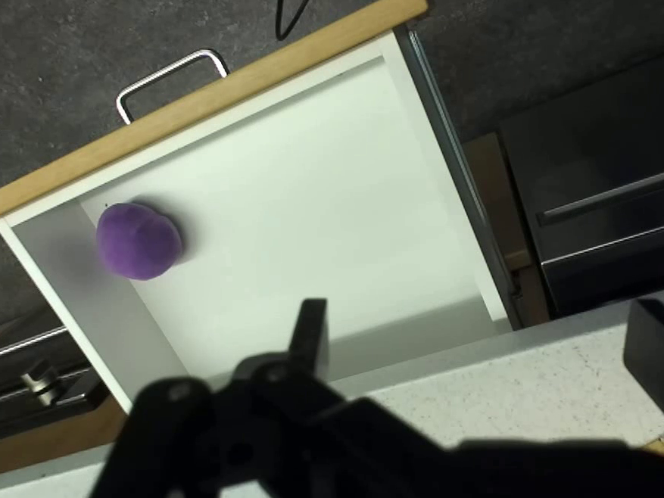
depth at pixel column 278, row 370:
11.6 cm
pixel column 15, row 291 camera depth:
164.9 cm
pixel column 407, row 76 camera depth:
38.4 cm
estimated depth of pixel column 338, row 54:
36.9 cm
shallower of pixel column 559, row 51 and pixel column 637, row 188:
pixel column 637, row 188
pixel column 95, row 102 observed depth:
135.5 cm
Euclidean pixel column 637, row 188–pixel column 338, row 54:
28.6 cm
